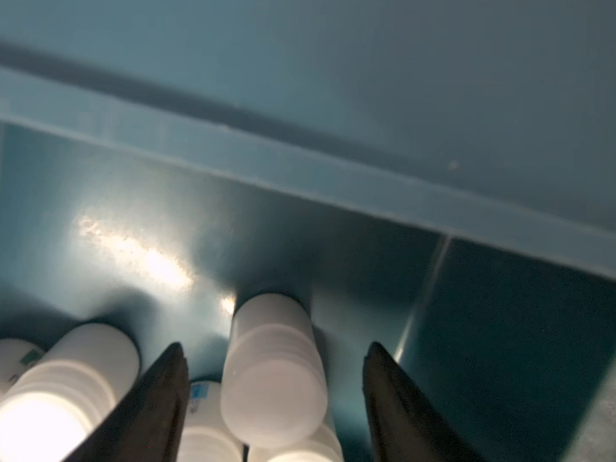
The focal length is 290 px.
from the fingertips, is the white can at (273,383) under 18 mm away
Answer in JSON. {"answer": true}
